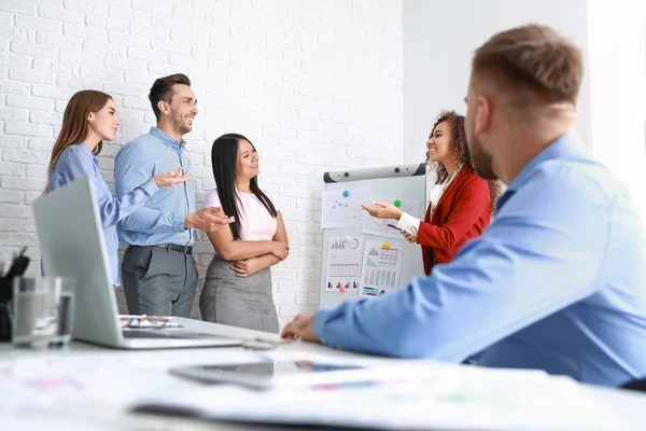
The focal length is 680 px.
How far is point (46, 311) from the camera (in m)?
1.20
